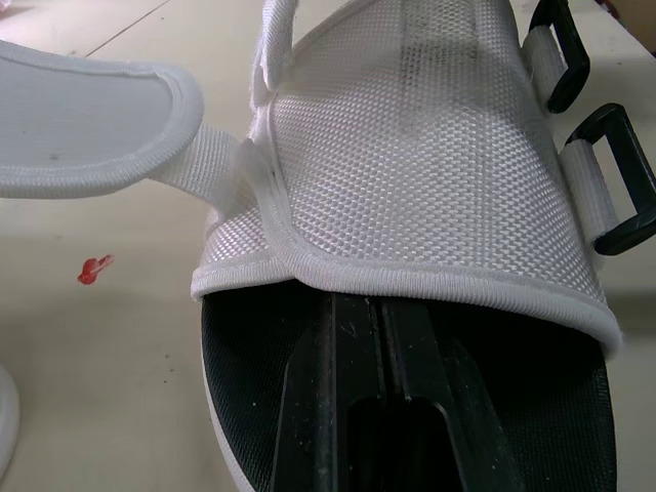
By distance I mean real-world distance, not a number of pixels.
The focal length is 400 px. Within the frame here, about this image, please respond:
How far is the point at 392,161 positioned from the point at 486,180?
0.066 ft

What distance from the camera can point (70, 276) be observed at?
165 mm

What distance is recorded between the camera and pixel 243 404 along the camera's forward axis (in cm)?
9.4

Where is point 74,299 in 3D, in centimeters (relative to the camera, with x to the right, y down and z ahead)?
(-10.2, 2.0, 15.8)

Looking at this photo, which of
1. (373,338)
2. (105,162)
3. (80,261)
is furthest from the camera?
(80,261)

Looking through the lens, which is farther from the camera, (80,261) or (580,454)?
(80,261)

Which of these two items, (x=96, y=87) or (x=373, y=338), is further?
(x=96, y=87)

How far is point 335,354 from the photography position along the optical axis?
62 millimetres

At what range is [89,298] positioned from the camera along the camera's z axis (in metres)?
0.158

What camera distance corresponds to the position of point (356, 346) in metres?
0.063

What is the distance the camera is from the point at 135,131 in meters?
0.095

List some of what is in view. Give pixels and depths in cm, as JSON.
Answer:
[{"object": "black insole", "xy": [251, 411], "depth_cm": 9.3}]

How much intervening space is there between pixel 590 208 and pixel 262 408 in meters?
0.093

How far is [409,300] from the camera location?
73mm

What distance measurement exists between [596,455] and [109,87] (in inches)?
5.53

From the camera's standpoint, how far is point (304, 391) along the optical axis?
0.199 ft

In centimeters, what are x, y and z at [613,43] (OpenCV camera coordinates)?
(18.2, -13.3, 25.8)

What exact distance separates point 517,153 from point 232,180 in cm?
7.0
